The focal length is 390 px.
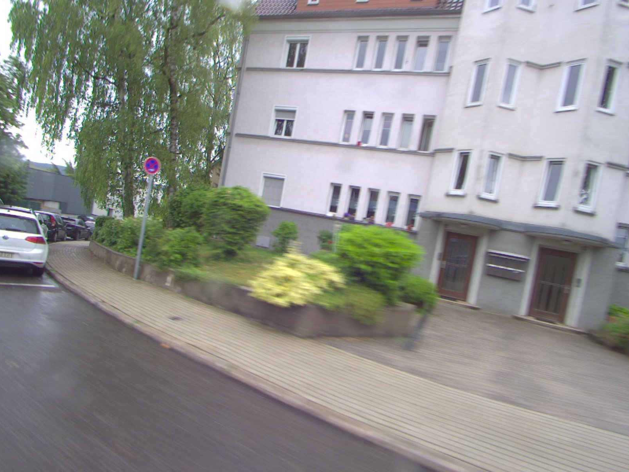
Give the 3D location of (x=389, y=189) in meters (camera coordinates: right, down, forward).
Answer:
(2.94, -1.75, 15.48)

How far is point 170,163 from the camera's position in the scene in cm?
1623

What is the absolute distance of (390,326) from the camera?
674cm

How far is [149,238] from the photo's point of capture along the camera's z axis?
10.7m

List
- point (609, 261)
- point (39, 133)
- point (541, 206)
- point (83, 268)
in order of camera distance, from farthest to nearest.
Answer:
point (39, 133) > point (541, 206) > point (609, 261) > point (83, 268)

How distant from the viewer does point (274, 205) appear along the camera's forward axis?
1730 centimetres

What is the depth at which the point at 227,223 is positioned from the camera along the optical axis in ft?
31.3

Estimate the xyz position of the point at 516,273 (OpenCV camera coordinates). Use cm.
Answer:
(634, 116, 1237)

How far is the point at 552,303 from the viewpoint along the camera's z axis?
1236cm

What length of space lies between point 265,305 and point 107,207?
15.7 metres

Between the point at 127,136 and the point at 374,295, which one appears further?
the point at 127,136

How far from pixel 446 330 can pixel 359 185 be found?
8629mm

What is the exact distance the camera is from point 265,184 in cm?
1751

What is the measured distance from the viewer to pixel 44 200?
161ft

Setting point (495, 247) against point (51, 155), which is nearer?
point (495, 247)

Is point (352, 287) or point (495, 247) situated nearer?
point (352, 287)

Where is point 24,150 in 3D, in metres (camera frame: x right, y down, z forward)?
(-27.10, -7.74, 35.70)

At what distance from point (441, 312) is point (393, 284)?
197 inches

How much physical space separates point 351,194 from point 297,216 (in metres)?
2.47

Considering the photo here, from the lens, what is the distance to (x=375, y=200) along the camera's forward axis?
19289 millimetres

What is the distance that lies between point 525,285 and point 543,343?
418cm

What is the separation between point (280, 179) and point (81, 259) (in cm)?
834

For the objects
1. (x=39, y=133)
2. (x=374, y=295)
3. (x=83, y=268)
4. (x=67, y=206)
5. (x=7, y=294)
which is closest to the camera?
(x=374, y=295)
